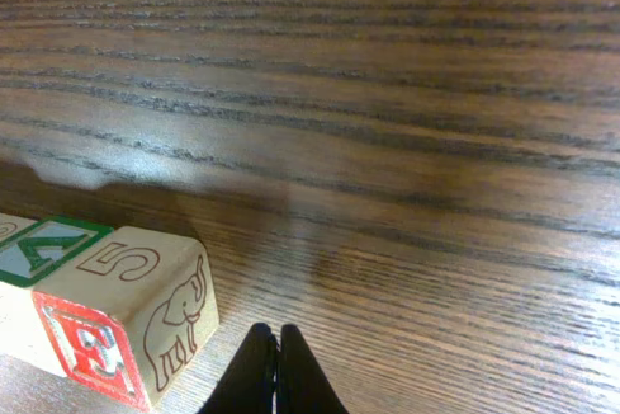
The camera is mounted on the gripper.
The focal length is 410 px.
Operator: How wide does the tan block at 126,302 measure in cm?
Robot: Approx. 4 cm
